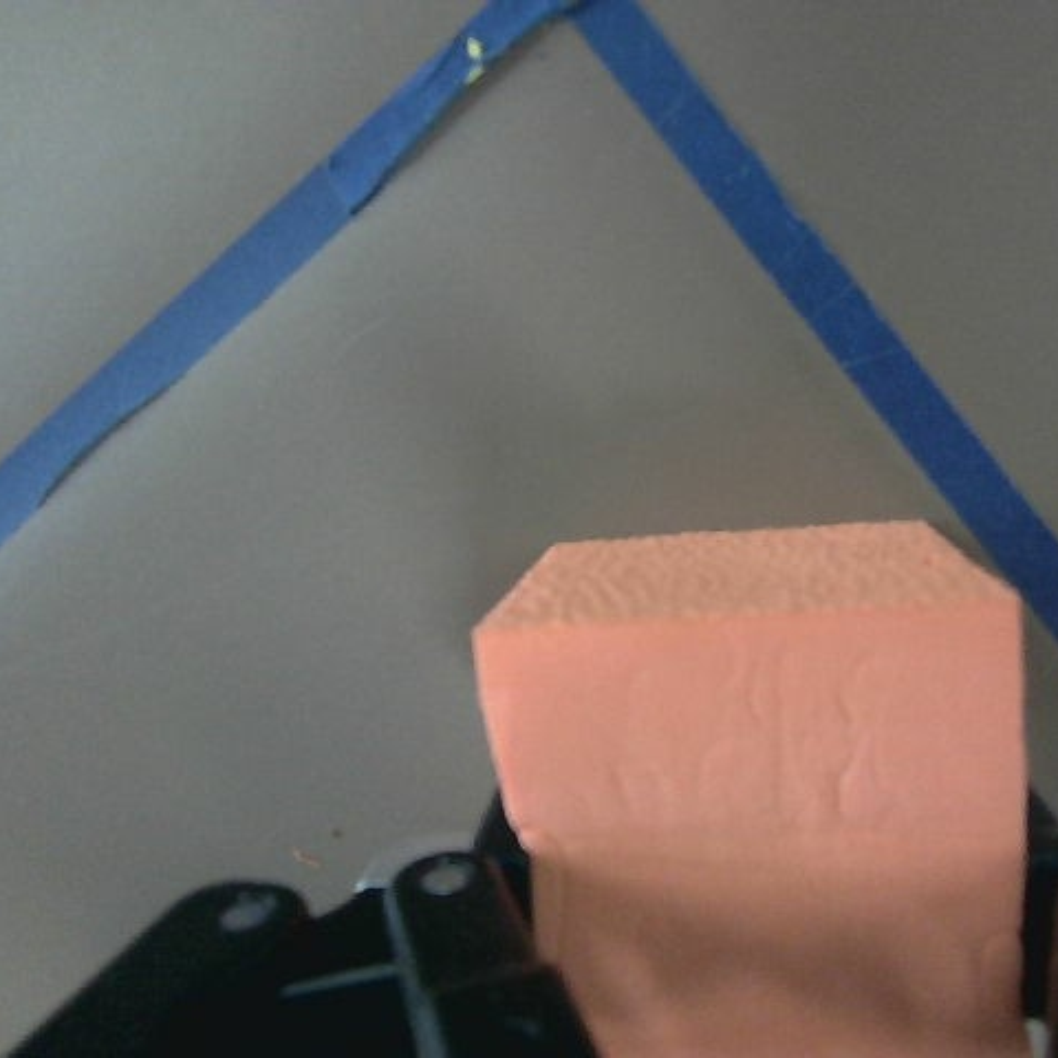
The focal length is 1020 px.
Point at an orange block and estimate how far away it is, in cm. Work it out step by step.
Pixel: (754, 732)
Edges: (505, 806), (1025, 786)
Apparent size = √((1025 − 505)² + (806 − 786)²) = 520 px
Actual size ≈ 5.9 cm
Distance = focal length × actual size / apparent size = 1020 × 5.9 / 520 = 11.6 cm
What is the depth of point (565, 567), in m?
0.143
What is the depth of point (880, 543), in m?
0.143
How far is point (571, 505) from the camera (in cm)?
16.5
